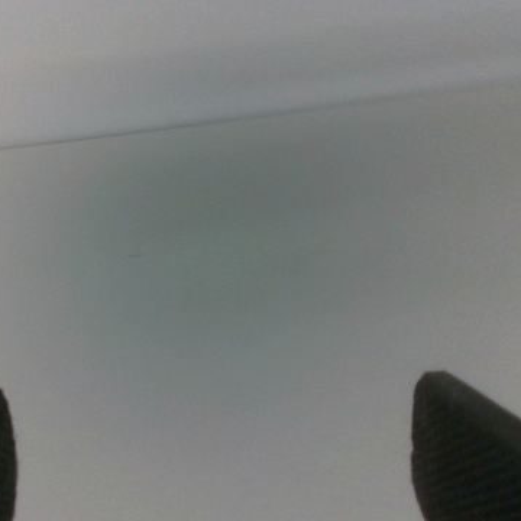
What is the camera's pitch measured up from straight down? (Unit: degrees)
36°
